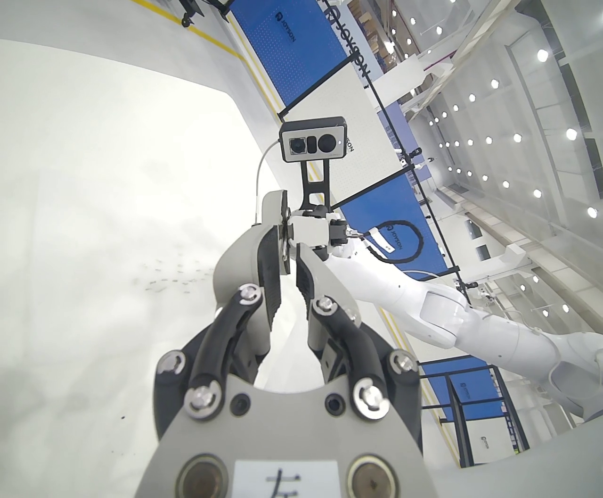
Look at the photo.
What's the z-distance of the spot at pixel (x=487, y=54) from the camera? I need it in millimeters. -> 4040 mm
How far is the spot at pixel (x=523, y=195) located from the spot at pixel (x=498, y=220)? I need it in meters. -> 0.822 m
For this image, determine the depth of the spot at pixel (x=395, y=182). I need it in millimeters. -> 2673 mm
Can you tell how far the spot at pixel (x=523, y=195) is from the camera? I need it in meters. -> 4.891 m
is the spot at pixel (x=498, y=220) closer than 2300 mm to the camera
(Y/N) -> N
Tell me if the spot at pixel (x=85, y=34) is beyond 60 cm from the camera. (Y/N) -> Y
